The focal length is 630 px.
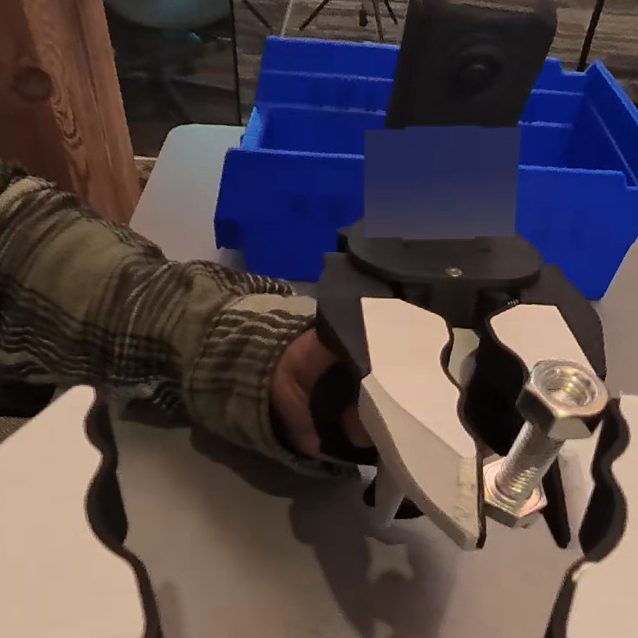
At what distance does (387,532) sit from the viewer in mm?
309

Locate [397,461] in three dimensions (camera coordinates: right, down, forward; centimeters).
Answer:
(2.1, 3.8, 16.1)

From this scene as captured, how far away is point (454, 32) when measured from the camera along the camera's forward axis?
0.206 metres

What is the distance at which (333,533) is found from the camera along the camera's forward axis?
12.18 inches

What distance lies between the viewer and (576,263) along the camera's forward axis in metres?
0.451

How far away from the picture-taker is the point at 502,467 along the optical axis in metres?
0.149

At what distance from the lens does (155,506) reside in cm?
32.1

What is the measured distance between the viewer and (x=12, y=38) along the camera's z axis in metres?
0.674

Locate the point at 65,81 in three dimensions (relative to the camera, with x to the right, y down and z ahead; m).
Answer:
(-0.253, -0.229, 0.712)

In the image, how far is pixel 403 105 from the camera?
22.6 cm

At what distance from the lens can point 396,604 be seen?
0.912ft
